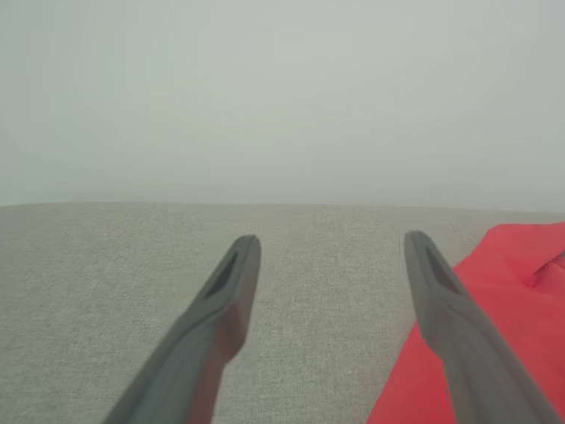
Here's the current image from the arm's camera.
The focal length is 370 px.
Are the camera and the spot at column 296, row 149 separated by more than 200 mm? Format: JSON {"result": true}
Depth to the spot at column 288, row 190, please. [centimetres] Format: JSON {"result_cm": 63}
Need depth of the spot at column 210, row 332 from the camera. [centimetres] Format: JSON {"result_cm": 7}
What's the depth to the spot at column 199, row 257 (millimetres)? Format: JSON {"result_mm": 357}
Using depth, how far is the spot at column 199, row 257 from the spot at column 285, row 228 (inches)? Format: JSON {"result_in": 4}
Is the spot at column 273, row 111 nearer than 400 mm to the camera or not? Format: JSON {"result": false}
